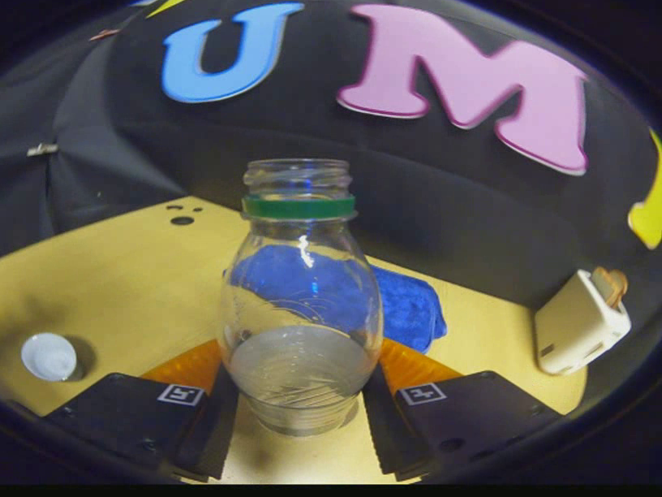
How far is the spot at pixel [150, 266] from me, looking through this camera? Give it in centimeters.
37.3
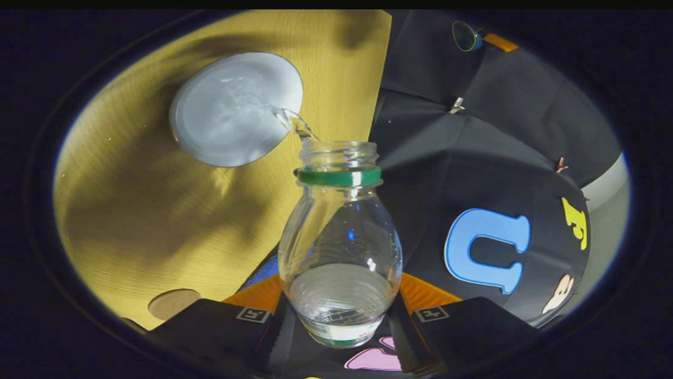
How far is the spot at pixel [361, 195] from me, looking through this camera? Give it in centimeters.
8.5
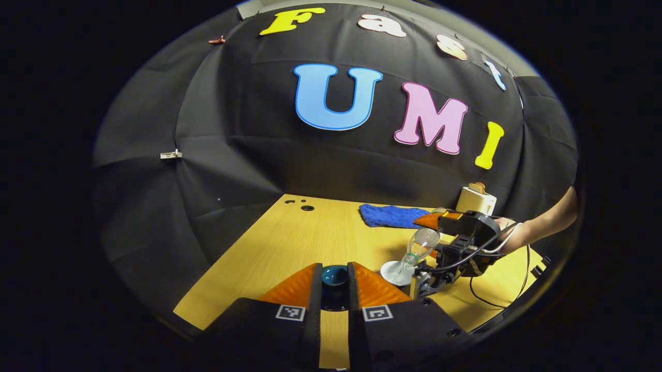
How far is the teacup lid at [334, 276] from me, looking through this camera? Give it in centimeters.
11.8
